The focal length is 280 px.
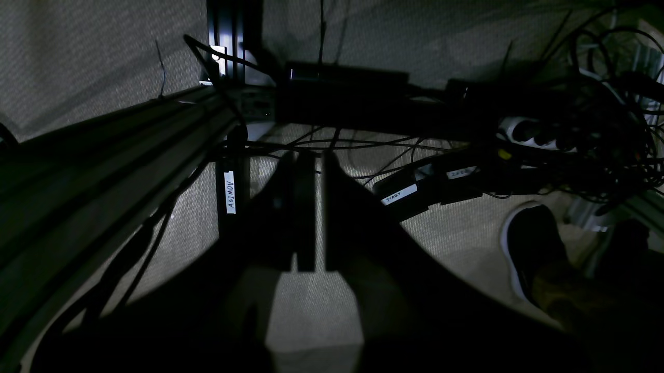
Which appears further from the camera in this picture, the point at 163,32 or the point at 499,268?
the point at 499,268

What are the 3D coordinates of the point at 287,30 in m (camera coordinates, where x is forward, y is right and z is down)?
(0.452, -0.070, -0.250)

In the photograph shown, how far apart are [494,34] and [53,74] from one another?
0.721 meters

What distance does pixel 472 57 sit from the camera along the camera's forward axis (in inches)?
19.18

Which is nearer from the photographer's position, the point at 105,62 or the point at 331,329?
the point at 105,62

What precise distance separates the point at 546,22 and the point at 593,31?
83 mm

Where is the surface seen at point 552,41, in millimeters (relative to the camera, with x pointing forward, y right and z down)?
(479, 377, -248)

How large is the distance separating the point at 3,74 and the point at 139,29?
0.237 m

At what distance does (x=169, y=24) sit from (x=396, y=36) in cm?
35.6

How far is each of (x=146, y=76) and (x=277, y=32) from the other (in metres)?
0.221

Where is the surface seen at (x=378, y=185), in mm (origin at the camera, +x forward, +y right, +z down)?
(567, 94, -3)

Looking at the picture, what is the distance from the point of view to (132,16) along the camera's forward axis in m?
0.424

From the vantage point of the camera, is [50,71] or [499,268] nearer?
[50,71]

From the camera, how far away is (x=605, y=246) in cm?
60.3

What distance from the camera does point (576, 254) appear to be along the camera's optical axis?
620 millimetres

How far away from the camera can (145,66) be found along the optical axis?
44.6 centimetres

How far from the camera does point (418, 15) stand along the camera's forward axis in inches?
18.24

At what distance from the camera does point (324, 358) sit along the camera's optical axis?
2.187 feet

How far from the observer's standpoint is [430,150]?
549mm

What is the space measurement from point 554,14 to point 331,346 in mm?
776

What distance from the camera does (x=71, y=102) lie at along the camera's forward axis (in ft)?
1.514
